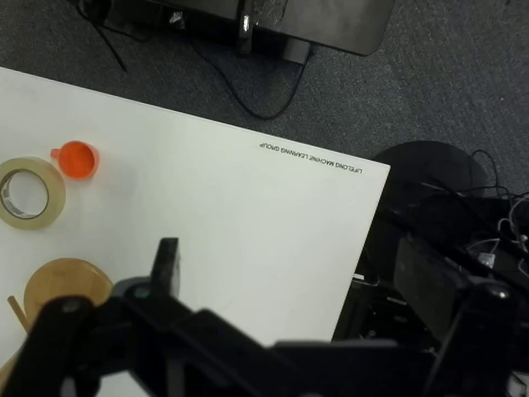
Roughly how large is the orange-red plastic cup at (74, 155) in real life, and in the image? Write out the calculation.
Physical size ≈ 6.3 cm
Edges: (66, 143), (90, 176)
Apparent size = √((90 − 66)² + (176 − 143)²) = 41 px
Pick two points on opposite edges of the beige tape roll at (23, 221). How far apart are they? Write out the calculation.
Physical size ≈ 11.5 cm
Edges: (27, 157), (27, 229)
Apparent size = 229 − 157 = 72 px
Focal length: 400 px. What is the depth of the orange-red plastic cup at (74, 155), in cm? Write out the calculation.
Distance = focal length × physical size / apparent size = 400 × 6.3 / 41 = 61.5 cm
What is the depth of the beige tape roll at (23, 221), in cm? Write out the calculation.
Distance = focal length × physical size / apparent size = 400 × 11.5 / 72 = 63.9 cm
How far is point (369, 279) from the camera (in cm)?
107.8
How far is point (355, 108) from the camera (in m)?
1.321
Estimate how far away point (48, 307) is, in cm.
10.8
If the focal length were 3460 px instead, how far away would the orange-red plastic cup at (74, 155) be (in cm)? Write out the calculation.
Distance = focal length × physical size / apparent size = 3460 × 6.3 / 41 = 531.7 cm
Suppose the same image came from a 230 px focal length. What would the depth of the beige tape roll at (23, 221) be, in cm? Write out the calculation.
Distance = focal length × physical size / apparent size = 230 × 11.5 / 72 = 36.7 cm
